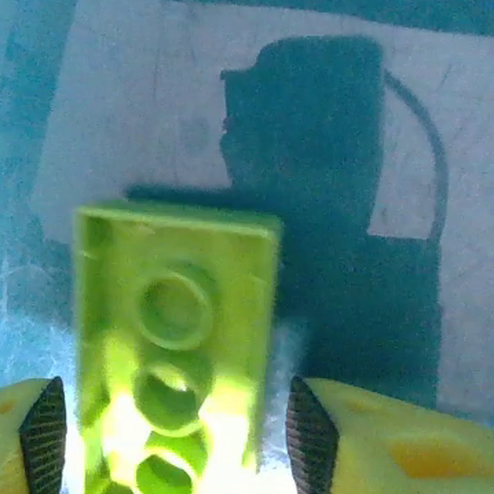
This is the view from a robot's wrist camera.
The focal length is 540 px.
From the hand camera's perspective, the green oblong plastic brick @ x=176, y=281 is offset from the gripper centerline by 1 inch up.
